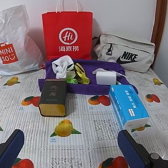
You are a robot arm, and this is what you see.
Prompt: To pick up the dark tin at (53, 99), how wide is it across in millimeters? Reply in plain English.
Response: I'd estimate 77 mm.

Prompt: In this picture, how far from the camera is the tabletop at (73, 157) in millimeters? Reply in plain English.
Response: 285 mm, roughly.

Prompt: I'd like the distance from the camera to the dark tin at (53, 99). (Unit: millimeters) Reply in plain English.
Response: The depth is 352 mm.

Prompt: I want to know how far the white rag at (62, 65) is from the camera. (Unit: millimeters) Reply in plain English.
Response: About 525 mm.

